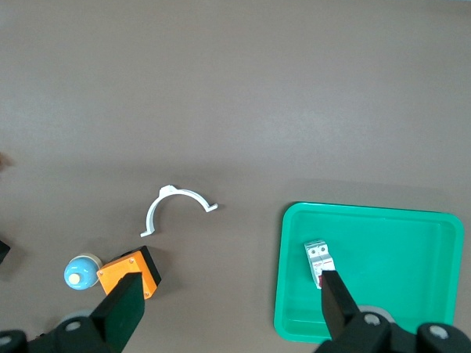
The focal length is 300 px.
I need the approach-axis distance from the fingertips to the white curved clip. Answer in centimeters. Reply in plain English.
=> Moving straight along its axis, the tool tip reaches the level of the white curved clip after 39.3 cm.
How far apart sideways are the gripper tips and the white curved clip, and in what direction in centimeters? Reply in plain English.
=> Relative to the jaws, the side-to-side position of the white curved clip is 13.8 cm left.
